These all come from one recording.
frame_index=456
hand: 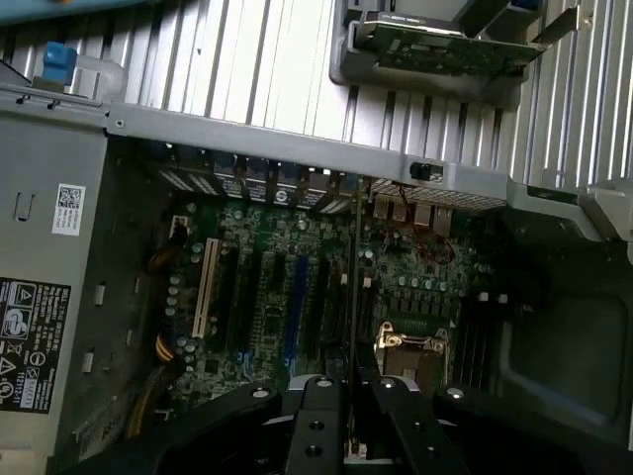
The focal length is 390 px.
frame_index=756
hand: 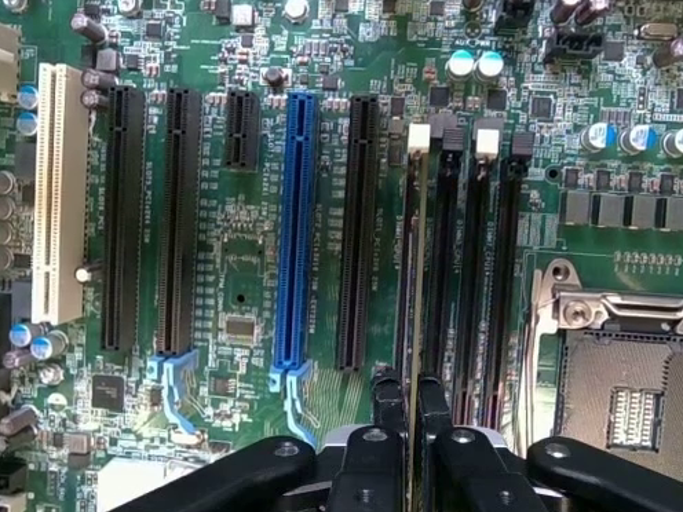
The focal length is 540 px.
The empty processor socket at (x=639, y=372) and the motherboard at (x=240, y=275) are 5.4 in apart.
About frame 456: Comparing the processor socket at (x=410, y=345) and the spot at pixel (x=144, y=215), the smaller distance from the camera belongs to the spot at pixel (x=144, y=215).
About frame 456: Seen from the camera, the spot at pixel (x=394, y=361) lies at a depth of 14.3 in.
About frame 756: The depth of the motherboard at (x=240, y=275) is 7.5 in.
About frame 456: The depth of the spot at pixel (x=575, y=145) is 16.6 in.
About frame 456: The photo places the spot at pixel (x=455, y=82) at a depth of 15.5 in.
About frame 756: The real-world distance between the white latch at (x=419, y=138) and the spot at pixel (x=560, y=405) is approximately 3.9 in.
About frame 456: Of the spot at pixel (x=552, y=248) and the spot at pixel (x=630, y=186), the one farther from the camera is the spot at pixel (x=552, y=248).
